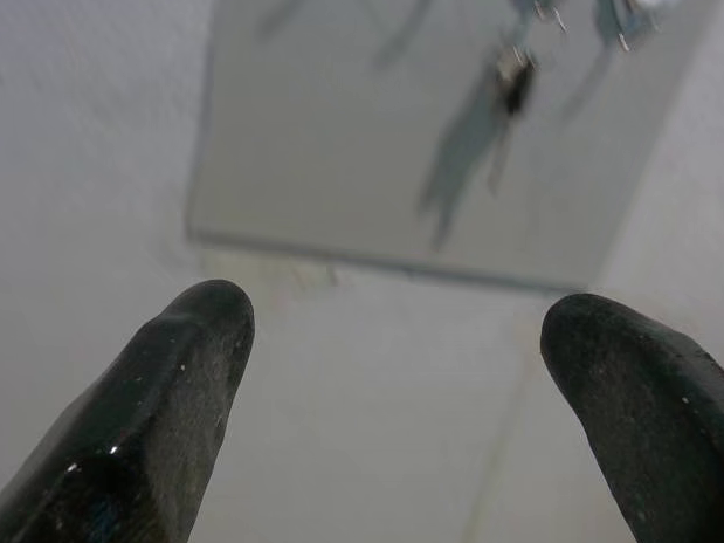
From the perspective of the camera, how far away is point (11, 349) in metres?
0.292

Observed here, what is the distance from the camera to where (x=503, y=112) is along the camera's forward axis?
290 millimetres

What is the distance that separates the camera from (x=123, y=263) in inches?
11.18

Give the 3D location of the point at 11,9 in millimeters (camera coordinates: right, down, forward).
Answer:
(-164, -122, 225)

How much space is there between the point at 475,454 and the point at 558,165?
10.00 inches

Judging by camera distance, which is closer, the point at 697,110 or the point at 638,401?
the point at 638,401

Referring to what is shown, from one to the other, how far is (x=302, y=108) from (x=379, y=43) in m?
0.055

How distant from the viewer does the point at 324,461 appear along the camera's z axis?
38.2 cm

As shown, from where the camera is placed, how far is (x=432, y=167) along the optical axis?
11.63 inches

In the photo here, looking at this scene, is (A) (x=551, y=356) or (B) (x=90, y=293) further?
(B) (x=90, y=293)

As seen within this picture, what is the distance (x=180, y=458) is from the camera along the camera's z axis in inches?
2.70

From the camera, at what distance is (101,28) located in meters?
0.235

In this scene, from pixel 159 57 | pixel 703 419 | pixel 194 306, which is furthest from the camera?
pixel 159 57

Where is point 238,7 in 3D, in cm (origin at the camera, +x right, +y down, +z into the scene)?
(-6.3, -13.3, 24.1)

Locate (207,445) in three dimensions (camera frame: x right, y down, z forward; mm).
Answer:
(-26, 29, 80)

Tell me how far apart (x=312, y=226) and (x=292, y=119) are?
0.211 ft

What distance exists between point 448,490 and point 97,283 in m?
0.333

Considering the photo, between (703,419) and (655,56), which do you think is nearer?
(703,419)

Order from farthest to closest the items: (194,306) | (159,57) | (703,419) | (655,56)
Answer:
(655,56) > (159,57) > (194,306) > (703,419)

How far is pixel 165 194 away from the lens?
0.272m

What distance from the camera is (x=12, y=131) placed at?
245 mm

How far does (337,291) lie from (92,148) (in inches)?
6.42

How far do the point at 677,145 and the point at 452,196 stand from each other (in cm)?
17.3
